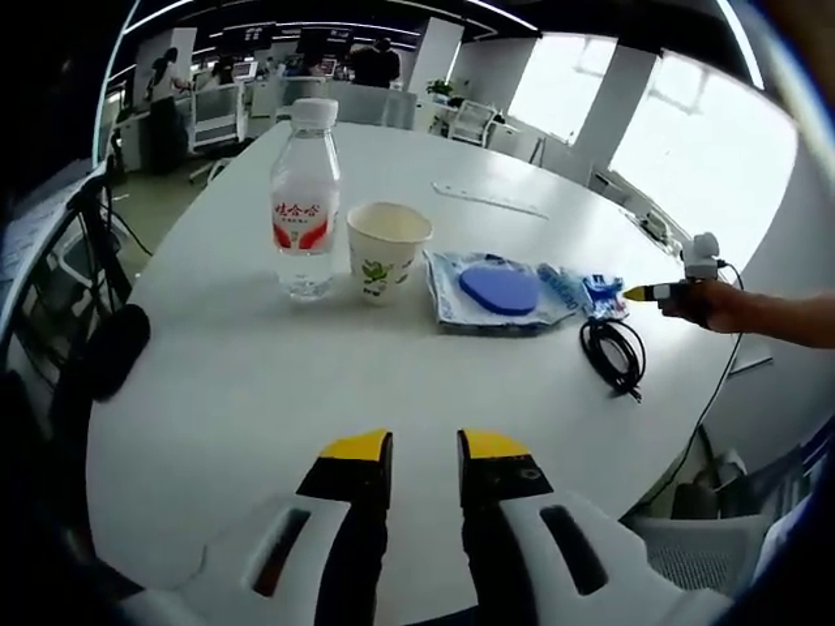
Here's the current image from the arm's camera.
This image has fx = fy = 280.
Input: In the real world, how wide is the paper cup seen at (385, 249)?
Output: 0.060 meters.
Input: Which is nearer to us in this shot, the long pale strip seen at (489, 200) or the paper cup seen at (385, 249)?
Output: The paper cup.
